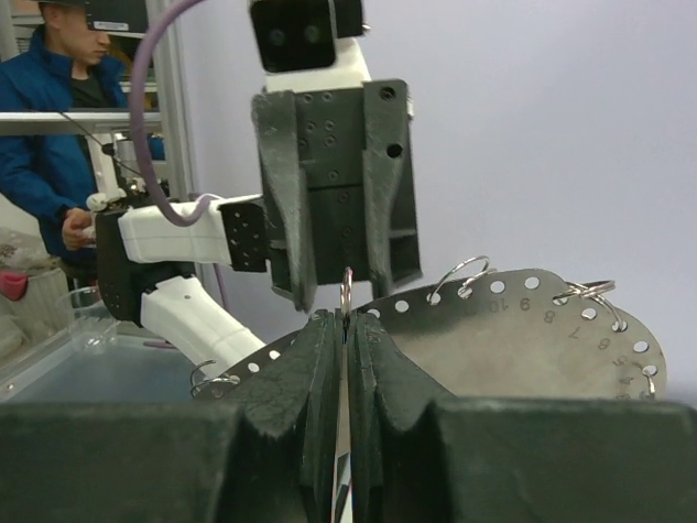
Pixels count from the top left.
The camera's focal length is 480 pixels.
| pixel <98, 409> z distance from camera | 3.4 cm |
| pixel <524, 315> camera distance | 15.2 cm |
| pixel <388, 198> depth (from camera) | 20.8 cm |
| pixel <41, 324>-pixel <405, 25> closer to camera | pixel <405, 25> |
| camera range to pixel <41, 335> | 239.1 cm |
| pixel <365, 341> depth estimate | 11.3 cm |
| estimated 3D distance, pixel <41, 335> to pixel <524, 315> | 277.0 cm |
